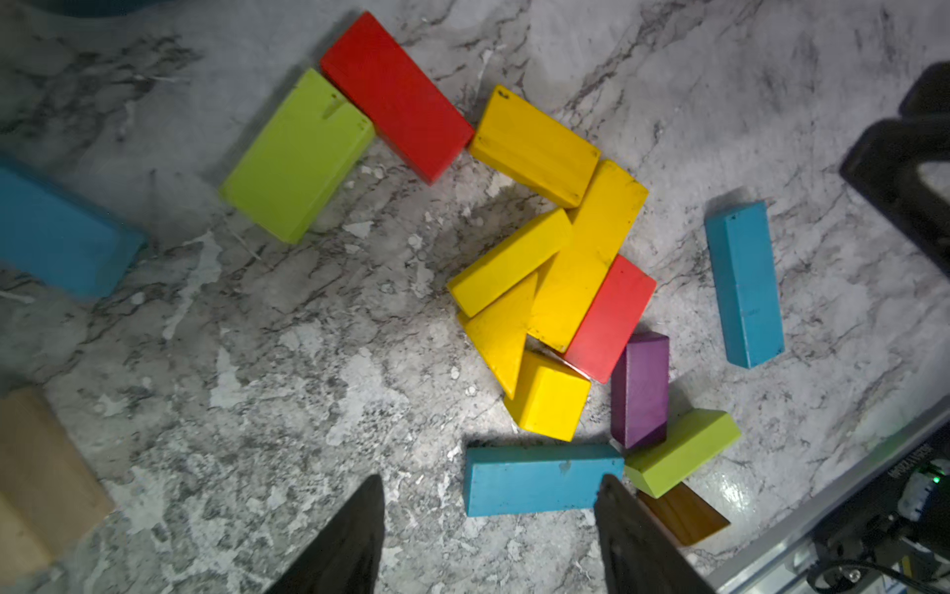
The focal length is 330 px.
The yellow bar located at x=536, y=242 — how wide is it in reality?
About 17 millimetres across.
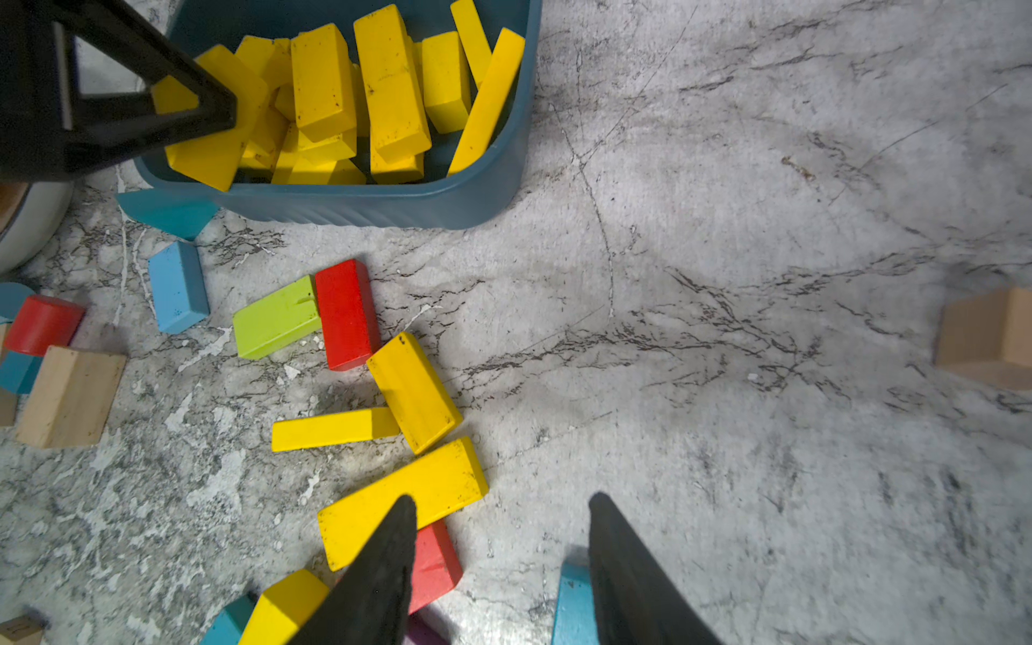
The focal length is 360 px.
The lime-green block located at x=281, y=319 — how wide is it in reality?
About 33 millimetres across.
